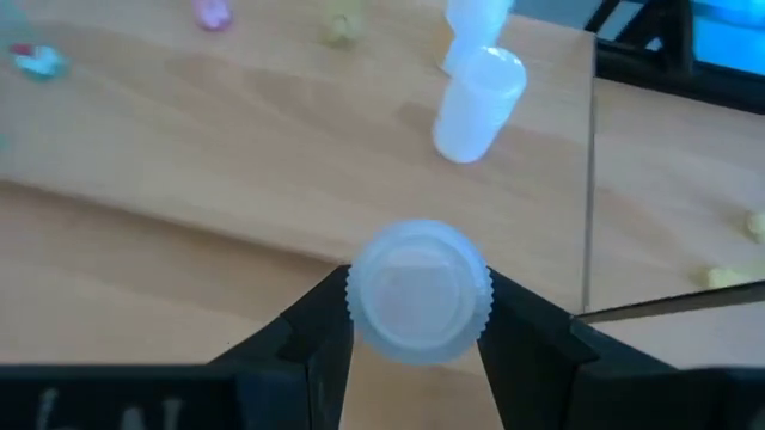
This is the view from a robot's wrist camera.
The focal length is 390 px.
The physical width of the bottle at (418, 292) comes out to 3.2 cm.
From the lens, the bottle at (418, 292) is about 8.3 cm away.
